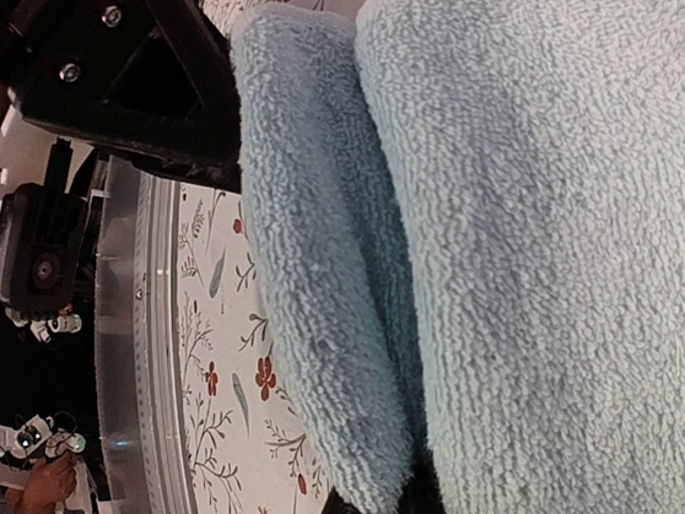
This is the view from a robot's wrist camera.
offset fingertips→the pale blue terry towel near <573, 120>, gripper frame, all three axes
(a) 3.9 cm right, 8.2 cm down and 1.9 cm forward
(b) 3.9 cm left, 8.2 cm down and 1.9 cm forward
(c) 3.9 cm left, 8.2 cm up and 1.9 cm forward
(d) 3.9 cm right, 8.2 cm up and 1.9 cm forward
(d)
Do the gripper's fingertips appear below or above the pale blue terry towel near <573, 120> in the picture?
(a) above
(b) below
(b)
